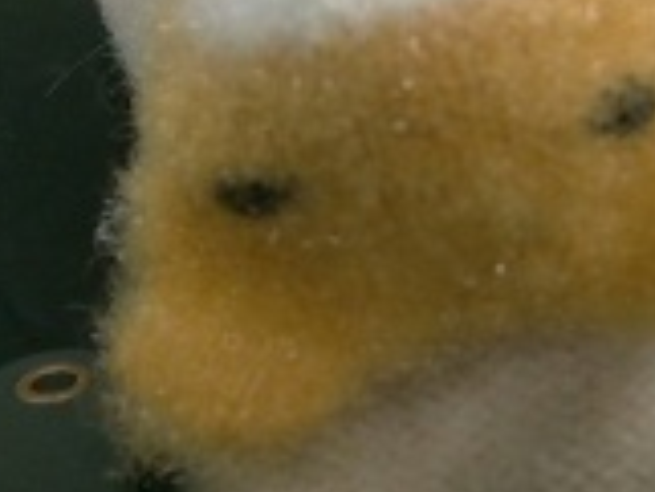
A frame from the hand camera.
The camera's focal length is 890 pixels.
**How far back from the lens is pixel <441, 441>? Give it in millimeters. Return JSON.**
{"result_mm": 62}

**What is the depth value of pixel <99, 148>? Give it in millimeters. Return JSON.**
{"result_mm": 155}

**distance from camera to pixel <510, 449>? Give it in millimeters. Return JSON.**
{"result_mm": 61}

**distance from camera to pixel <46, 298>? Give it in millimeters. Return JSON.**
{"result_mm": 145}

